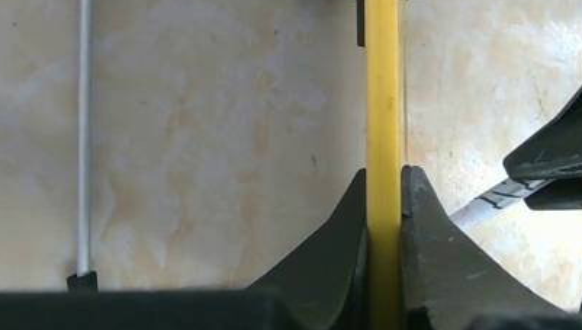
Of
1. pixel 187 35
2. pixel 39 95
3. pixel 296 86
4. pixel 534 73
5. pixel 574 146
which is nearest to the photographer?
pixel 574 146

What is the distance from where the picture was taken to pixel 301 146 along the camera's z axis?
0.312 metres

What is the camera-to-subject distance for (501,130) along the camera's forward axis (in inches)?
14.73

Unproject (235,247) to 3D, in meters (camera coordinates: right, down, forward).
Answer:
(-0.024, 0.037, 0.298)

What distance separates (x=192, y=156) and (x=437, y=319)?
0.229m

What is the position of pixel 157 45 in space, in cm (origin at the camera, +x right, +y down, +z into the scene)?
(-5.7, -5.2, 27.8)

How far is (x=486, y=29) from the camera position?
0.367m

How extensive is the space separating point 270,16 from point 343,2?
4.3cm

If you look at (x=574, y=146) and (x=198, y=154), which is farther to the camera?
(x=198, y=154)

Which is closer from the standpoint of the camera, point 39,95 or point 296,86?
point 39,95

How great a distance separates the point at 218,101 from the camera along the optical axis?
0.291 meters

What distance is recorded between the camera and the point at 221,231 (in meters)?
0.294

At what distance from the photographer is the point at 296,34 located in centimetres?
30.8

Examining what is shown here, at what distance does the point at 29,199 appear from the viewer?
10.21 inches

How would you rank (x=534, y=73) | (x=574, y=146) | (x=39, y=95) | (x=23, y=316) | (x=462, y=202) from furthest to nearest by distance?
1. (x=534, y=73)
2. (x=462, y=202)
3. (x=39, y=95)
4. (x=574, y=146)
5. (x=23, y=316)

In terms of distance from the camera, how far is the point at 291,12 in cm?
30.6

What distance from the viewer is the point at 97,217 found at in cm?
27.1

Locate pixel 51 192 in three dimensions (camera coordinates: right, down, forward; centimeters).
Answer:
(-9.2, 1.0, 26.3)

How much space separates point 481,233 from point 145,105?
8.17 inches

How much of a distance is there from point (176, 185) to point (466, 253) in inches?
8.15

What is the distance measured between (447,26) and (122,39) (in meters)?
0.182

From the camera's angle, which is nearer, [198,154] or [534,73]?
[198,154]
